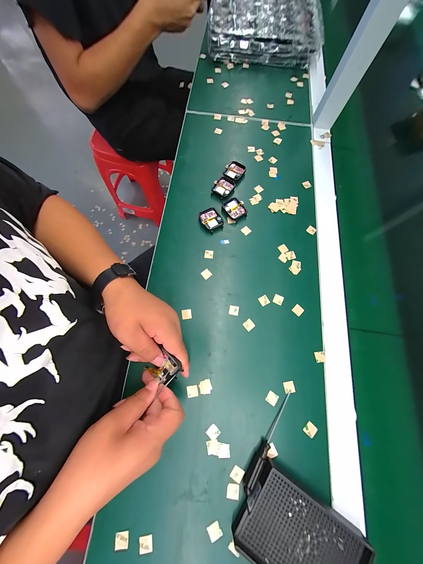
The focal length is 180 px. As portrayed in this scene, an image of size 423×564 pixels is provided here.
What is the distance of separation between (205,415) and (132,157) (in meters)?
0.918

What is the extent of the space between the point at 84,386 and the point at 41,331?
8.8 centimetres

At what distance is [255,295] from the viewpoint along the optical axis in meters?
0.315

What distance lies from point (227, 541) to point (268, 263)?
0.377 m

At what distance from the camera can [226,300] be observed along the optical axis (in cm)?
31.2

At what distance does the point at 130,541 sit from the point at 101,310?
285 mm

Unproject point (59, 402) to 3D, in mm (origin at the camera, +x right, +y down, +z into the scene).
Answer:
(-167, 133, 202)

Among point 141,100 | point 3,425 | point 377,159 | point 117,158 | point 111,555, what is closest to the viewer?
point 3,425

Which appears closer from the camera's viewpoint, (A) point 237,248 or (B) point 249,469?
(B) point 249,469

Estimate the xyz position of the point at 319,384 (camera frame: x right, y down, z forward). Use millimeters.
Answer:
(163, 155, 278)

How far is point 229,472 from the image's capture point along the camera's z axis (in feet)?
0.807

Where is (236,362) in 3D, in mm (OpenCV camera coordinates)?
(38, 125, 286)

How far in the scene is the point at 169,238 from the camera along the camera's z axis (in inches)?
13.72

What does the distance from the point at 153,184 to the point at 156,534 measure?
3.379ft

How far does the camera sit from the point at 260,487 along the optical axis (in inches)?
9.00

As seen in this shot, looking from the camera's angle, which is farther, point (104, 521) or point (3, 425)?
point (104, 521)

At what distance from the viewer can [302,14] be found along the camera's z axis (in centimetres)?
48.4

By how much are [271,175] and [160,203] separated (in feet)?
2.400

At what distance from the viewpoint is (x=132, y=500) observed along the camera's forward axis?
235 mm

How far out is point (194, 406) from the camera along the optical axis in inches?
10.50

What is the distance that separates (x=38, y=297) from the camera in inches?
7.33

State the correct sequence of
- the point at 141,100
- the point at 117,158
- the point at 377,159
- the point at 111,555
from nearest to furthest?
the point at 111,555 < the point at 141,100 < the point at 117,158 < the point at 377,159

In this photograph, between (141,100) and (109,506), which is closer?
(109,506)
